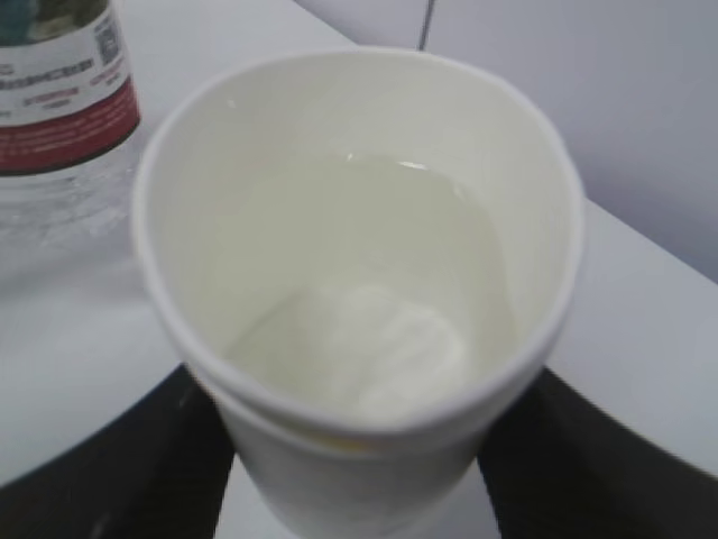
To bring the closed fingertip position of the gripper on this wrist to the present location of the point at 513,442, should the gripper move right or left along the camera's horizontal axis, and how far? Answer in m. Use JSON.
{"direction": "right", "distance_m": 0.027}

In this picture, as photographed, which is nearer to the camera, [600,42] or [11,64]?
[11,64]

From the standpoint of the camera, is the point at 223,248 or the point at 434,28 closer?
the point at 223,248

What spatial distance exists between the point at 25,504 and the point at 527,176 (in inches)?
3.39

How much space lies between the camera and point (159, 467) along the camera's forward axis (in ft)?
0.23

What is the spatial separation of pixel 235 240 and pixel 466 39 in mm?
327

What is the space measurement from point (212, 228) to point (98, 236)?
0.20m

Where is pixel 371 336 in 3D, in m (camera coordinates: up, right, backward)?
(-0.024, 0.003, -0.150)

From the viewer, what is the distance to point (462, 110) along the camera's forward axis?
0.345ft

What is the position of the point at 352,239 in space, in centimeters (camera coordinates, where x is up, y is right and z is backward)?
(0.2, -0.2, -13.6)

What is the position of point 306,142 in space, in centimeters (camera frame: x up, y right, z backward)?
(2.2, -1.1, -11.5)

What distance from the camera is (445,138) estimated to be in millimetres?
112

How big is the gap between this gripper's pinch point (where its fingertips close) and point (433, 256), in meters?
0.03

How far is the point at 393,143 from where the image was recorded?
11.7cm

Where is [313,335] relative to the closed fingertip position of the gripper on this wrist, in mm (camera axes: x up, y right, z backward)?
(2, -12, -28)

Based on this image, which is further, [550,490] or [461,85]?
[461,85]

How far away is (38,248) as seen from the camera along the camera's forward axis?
27.6cm

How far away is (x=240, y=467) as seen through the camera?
20.2cm

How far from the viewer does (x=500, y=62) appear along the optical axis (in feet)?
1.24

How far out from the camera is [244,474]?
7.90 inches

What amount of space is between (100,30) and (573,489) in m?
0.21

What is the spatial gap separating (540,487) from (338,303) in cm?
7.6

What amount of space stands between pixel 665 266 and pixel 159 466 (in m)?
0.30

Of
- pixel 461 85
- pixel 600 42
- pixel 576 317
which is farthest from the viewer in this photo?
pixel 600 42

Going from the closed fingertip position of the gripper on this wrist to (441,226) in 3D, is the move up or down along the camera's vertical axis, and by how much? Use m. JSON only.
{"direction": "up", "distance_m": 0.031}

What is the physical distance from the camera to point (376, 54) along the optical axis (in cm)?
10.4

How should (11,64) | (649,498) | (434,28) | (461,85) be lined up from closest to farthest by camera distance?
(649,498)
(461,85)
(11,64)
(434,28)
